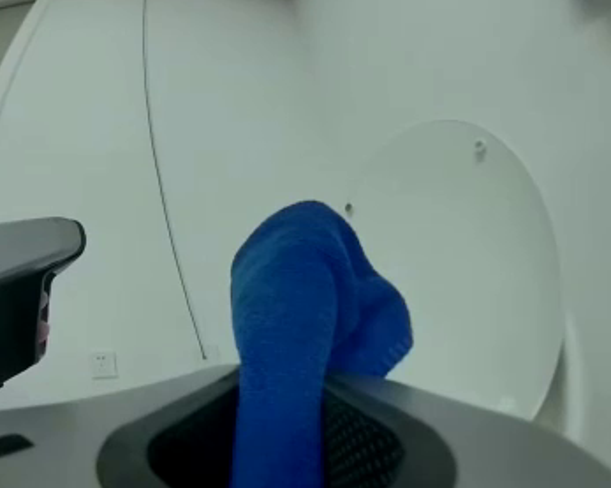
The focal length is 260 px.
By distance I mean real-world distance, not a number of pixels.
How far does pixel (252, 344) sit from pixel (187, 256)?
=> 85.4 cm
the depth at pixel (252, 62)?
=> 110.4 cm
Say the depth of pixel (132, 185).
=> 80.9 cm
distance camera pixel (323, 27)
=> 106.8 cm
